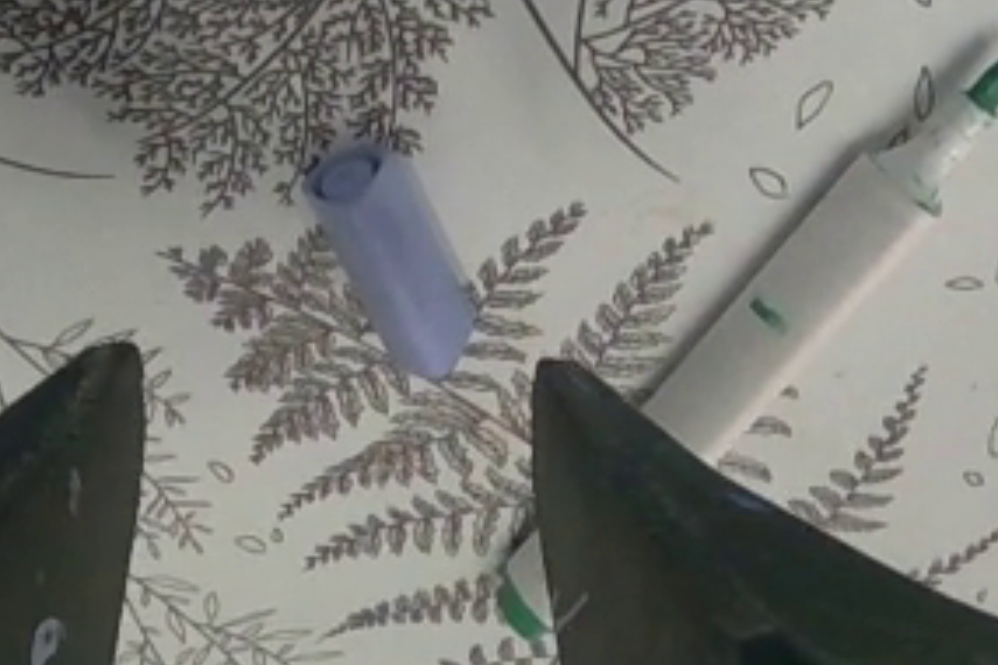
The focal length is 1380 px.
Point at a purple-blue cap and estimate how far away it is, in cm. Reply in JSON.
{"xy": [365, 197], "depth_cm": 16.5}
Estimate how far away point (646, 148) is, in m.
0.17
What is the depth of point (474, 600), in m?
0.22
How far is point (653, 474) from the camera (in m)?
0.11
